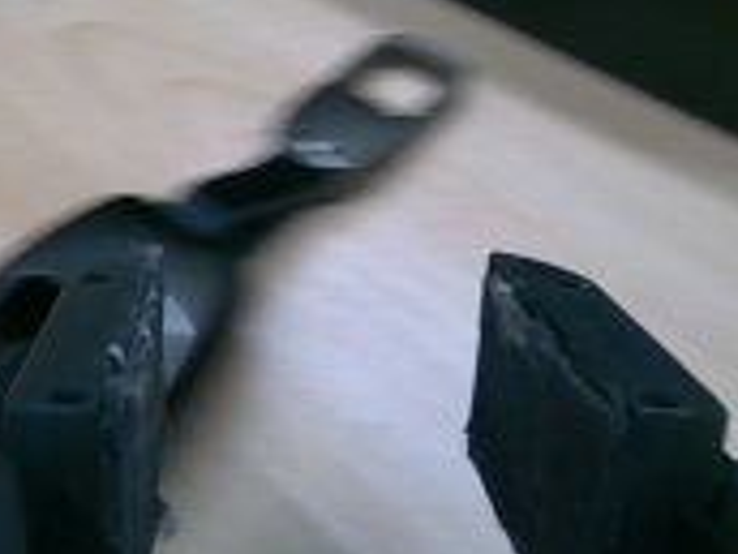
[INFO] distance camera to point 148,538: 88 mm
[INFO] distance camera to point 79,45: 191 mm
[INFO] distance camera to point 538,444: 92 mm
